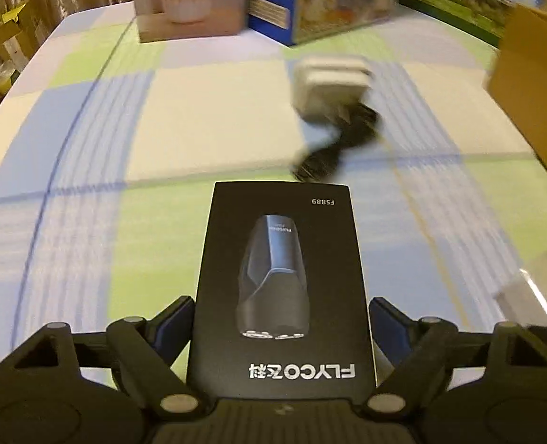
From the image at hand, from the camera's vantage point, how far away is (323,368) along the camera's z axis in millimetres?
127

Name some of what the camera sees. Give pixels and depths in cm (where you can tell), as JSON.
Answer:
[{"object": "coiled black cable", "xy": [336, 145]}, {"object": "white charger", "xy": [331, 85], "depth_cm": 26.8}, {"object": "black FLYCO shaver box", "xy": [281, 287], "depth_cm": 14.6}]

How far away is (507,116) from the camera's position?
13.47 inches

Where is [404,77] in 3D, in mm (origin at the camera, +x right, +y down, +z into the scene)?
(151, -168, 368)

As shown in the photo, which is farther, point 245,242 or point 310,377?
point 245,242

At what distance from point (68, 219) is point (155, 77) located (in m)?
0.19

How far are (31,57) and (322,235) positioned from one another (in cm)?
101.3

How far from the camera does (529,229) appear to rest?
9.59 inches

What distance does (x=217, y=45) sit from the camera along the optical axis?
15.46 inches

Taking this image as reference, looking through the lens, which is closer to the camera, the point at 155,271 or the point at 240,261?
the point at 240,261

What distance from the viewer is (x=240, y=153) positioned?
282 millimetres

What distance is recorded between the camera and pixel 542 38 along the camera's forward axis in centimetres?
24.9

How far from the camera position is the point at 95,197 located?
25.1 cm

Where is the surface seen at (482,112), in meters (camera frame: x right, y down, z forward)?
(0.238, -0.125, 0.340)

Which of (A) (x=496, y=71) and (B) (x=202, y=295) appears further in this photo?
(A) (x=496, y=71)

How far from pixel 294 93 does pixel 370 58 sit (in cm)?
15.8

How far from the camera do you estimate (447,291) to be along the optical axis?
212mm

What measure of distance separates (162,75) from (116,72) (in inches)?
2.50
